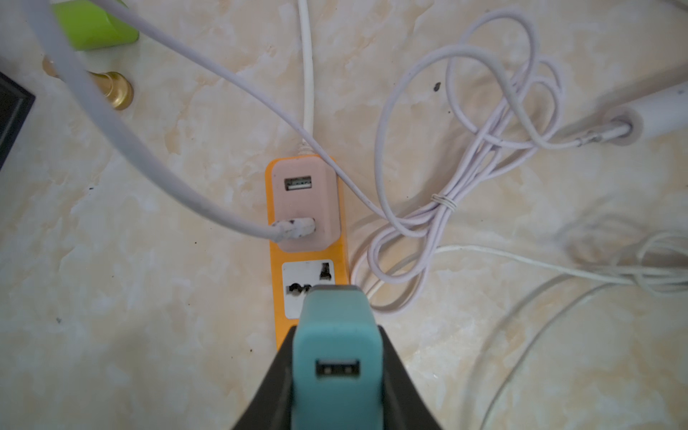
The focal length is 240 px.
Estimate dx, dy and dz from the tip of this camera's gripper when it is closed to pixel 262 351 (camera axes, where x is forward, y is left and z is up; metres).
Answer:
(0.092, 0.058, -0.055)

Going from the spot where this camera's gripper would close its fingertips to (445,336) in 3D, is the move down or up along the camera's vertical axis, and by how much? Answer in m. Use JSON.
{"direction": "down", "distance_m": 0.037}

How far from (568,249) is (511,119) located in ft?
0.301

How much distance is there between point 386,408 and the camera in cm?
6.8

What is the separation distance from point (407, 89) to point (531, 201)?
0.375 feet

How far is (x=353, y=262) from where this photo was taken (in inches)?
7.13

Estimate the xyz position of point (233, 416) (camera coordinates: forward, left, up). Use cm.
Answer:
(18.9, 8.1, -15.4)

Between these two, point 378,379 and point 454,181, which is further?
point 454,181

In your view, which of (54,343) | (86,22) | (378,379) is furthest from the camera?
(54,343)

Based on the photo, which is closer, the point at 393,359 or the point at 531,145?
the point at 393,359

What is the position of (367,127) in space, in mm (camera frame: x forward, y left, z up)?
(181, -24, 55)

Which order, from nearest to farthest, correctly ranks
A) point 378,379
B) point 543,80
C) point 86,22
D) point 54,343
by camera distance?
point 378,379, point 543,80, point 86,22, point 54,343

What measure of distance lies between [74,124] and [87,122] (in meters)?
0.014

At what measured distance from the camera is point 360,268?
0.181 meters

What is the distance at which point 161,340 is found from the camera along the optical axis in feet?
0.645

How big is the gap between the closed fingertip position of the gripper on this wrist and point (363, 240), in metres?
0.091

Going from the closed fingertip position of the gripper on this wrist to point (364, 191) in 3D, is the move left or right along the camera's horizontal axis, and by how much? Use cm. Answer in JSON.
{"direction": "right", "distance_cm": 2.1}

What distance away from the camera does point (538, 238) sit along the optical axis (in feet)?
0.547

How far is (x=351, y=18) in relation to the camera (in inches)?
7.25

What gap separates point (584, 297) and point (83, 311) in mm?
387

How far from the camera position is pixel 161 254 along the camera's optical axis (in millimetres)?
198

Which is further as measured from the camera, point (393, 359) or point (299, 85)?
point (299, 85)

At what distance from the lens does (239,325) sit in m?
0.189

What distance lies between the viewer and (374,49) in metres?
0.181

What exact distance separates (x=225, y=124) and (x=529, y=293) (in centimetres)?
25.4

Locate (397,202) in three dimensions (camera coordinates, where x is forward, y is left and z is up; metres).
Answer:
(0.178, -0.045, 0.002)

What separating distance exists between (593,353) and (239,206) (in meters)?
0.268
